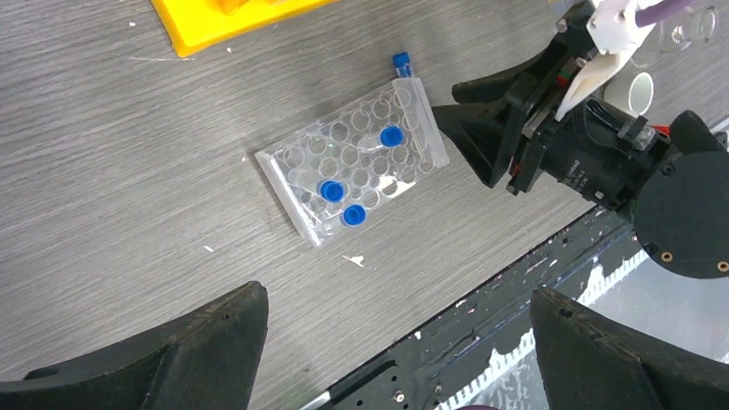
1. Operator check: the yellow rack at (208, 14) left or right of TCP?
left
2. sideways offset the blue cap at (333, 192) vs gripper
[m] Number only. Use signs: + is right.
-0.051
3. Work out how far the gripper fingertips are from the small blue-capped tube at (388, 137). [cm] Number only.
21.4
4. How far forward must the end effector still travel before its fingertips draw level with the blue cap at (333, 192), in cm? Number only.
15.8
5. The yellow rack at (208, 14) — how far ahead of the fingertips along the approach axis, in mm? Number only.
196
